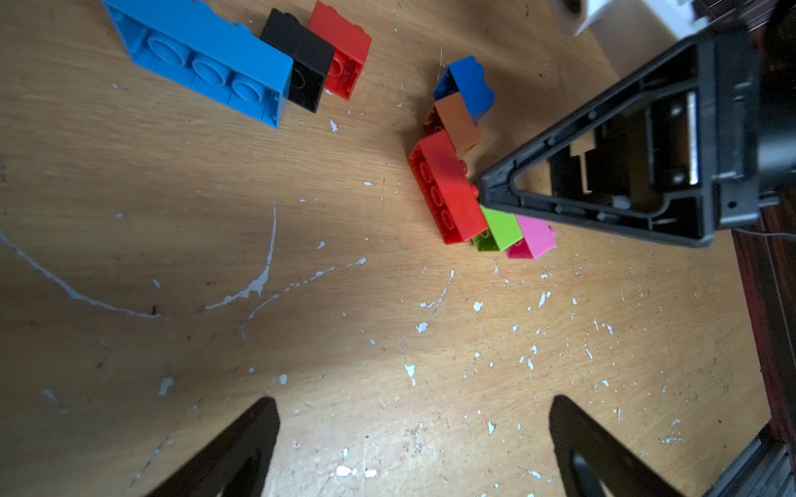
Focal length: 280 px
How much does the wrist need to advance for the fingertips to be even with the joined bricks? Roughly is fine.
roughly 110 mm
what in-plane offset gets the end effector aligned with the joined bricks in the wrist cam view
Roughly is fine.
right by 25 mm, up by 39 mm
